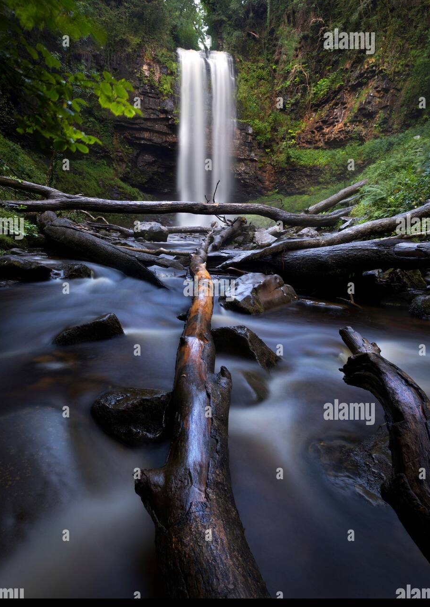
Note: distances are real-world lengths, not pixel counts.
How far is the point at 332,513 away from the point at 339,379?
64.2 inches

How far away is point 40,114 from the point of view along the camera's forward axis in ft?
6.89

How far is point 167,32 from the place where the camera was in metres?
23.0

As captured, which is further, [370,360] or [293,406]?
[293,406]

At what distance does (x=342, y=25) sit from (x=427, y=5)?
5037 millimetres

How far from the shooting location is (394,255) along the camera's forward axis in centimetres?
504

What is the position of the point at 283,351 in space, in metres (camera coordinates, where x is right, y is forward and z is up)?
(0.88, 3.94, -0.62)

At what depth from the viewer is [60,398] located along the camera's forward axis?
8.04ft

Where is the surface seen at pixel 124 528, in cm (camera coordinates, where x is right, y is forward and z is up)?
(-47, 155, -116)

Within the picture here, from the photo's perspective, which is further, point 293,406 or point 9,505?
point 293,406

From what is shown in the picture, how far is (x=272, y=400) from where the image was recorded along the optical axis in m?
2.77

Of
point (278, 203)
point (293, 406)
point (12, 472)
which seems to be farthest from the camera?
point (278, 203)

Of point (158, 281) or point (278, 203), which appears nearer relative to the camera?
point (158, 281)

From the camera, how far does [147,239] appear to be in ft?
40.1

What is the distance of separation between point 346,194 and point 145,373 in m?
13.2

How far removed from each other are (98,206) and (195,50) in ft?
86.4

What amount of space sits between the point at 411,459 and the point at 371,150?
18.9 meters

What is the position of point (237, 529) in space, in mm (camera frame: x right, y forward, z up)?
(91, 1234, -927)

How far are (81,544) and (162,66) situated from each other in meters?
27.4

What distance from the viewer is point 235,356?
3.29 metres

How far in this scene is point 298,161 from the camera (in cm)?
2168

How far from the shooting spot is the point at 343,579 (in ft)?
4.52
